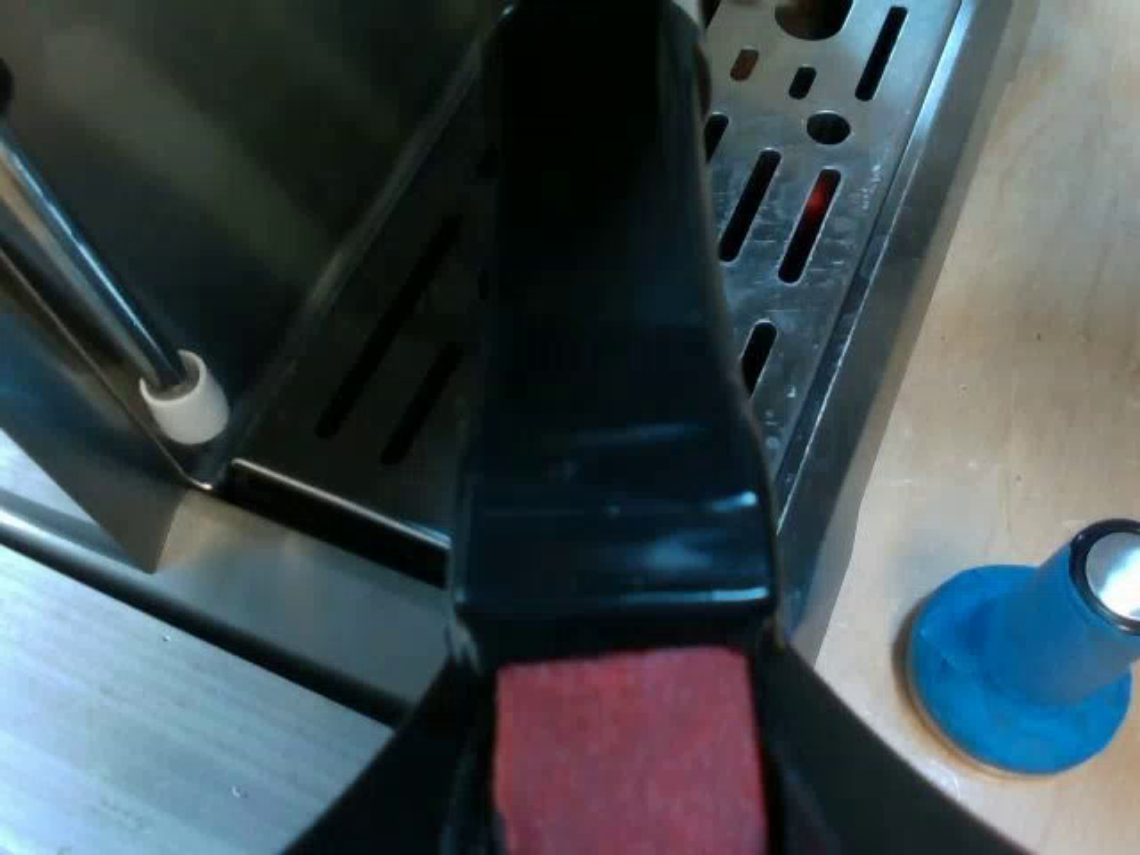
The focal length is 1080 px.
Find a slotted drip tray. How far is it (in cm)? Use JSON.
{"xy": [838, 196], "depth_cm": 26.5}
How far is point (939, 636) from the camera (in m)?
0.258
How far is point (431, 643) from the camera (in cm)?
21.6
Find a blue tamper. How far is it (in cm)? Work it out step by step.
Location: (1025, 668)
Opposite edges: (1009, 566), (1080, 763)
Span in the image = √((1080 - 1009)² + (763 - 566)²) = 209 px
Physical span ≈ 4.8 cm
Depth = focal length · physical span / span in the image = 1080 · 4.8 / 209 = 24.8 cm
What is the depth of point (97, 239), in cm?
17.3
